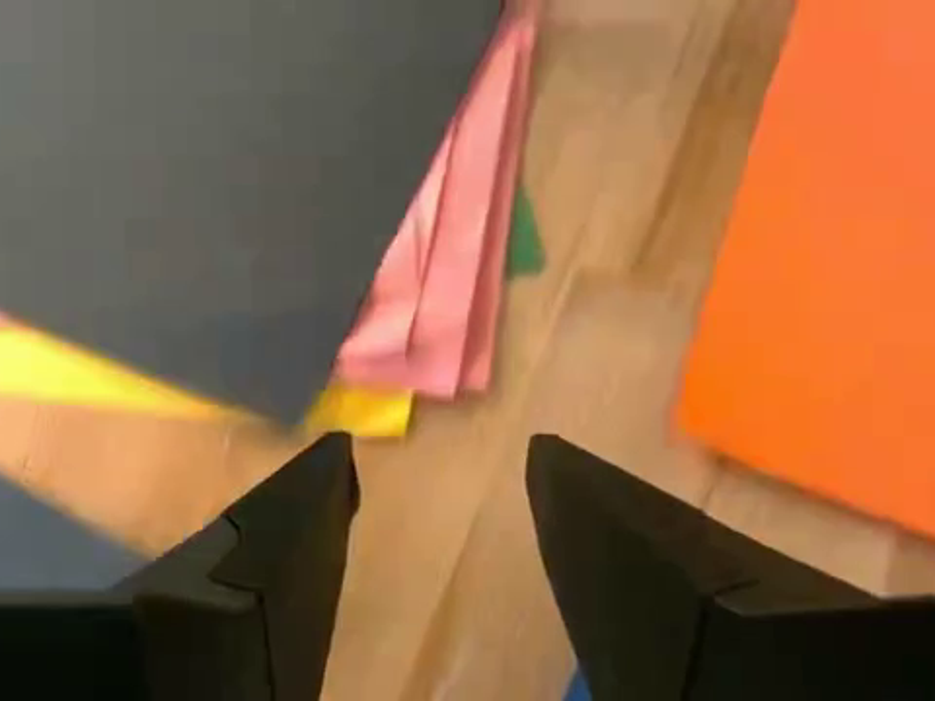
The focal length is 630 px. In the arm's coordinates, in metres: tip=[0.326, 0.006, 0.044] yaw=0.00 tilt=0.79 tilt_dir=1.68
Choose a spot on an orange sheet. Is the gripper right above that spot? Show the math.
Orange sheet: pixel (838, 390)
Going straight down, the gripper lands at: (444, 521)
Offset right in the image ≈ 0.100 m
Offset up in the image ≈ 0.030 m
Image right, in the arm's axes = (cos(yaw), sin(yaw)) = (cos(0.00), sin(0.00)) = (1.000, 0.000)
Image up, in the arm's axes = (-sin(yaw), cos(yaw)) = (0.000, 1.000)
Move = offset right × image right + offset up × image up = 0.100 × (1.000, 0.000) + 0.030 × (0.000, 1.000) = (0.100, 0.030) m
Goal = tip + move = (0.326, 0.006) + (0.100, 0.030) = (0.426, 0.036) m
Distance to move = √(0.100² + 0.030²) = 0.104 m
Lined up (within 0.02 m)? 0.104 ≥ 0.02, so no
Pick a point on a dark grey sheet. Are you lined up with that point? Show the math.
Dark grey sheet: pixel (133, 164)
Going straight down, the gripper lands at: (444, 521)
Offset right in the image ≈ -0.096 m
Offset up in the image ≈ 0.115 m
Image right, in the arm's axes = (cos(yaw), sin(yaw)) = (cos(0.00), sin(0.00)) = (1.000, 0.000)
Image up, in the arm's axes = (-sin(yaw), cos(yaw)) = (0.000, 1.000)
Move = offset right × image right + offset up × image up = -0.096 × (1.000, 0.000) + 0.115 × (0.000, 1.000) = (-0.096, 0.115) m
Goal = tip + move = (0.326, 0.006) + (-0.096, 0.115) = (0.230, 0.121) m
Distance to move = √((-0.096)² + 0.115²) = 0.150 m
Lined up (within 0.02 m)? 0.150 ≥ 0.02, so no
